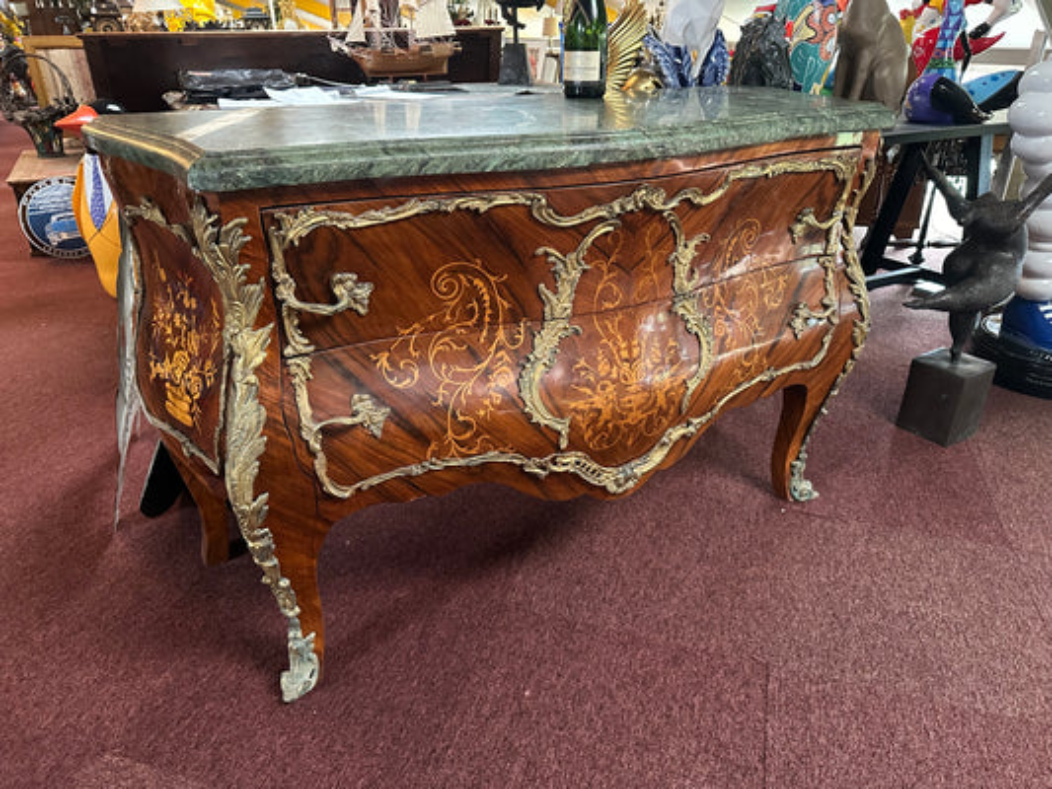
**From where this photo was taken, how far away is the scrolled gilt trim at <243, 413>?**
1434 millimetres

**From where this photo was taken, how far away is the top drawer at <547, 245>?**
1563 millimetres

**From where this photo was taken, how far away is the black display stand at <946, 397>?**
2613 millimetres

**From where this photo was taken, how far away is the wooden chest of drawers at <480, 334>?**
1597 millimetres

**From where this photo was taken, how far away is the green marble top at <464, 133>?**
1454 millimetres

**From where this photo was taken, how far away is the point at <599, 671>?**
1812 millimetres

